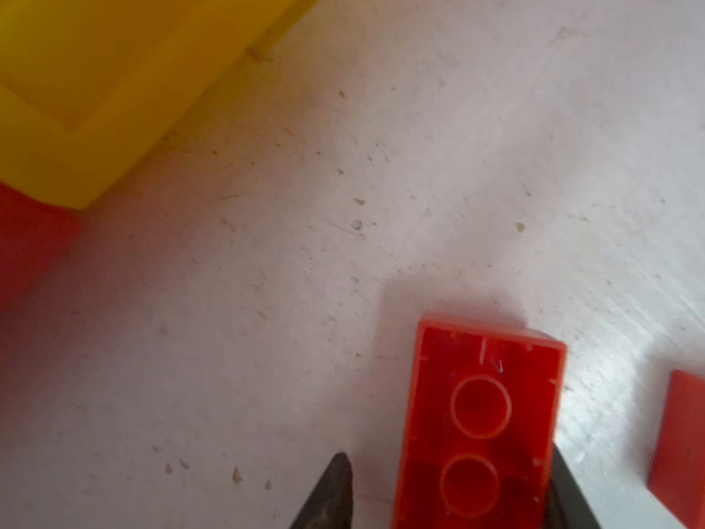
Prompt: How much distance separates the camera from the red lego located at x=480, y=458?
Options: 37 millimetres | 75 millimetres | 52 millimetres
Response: 75 millimetres

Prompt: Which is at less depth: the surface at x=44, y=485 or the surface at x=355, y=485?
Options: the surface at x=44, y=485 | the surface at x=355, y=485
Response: the surface at x=355, y=485

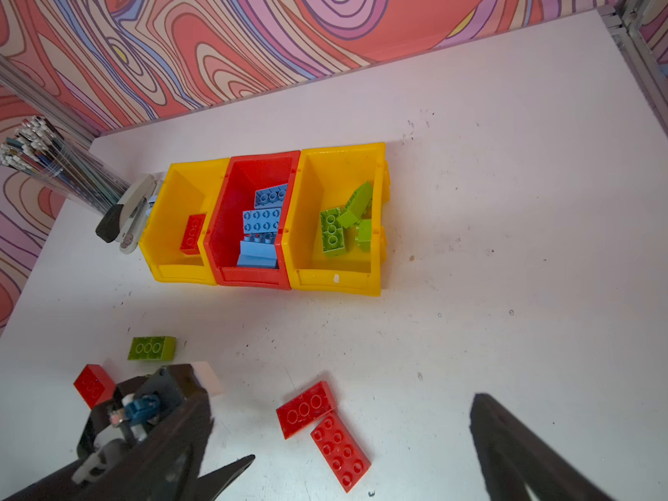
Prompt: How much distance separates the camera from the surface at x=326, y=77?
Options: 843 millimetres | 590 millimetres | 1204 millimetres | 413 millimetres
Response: 590 millimetres

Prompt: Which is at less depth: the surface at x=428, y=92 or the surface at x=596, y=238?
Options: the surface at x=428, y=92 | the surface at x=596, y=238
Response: the surface at x=596, y=238

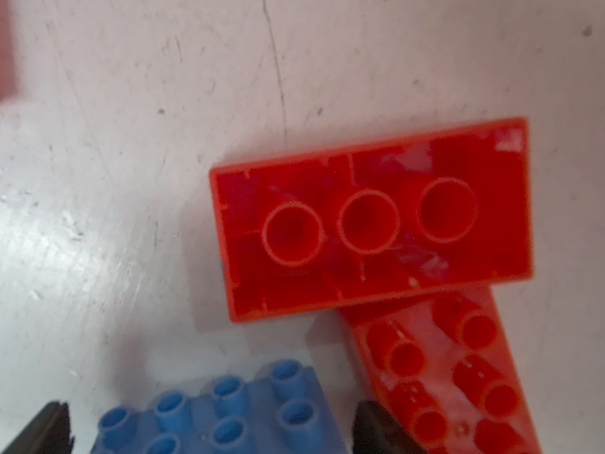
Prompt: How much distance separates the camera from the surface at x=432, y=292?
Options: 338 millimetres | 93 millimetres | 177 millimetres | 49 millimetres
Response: 93 millimetres

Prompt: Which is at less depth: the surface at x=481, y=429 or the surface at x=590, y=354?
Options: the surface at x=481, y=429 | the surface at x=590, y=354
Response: the surface at x=481, y=429

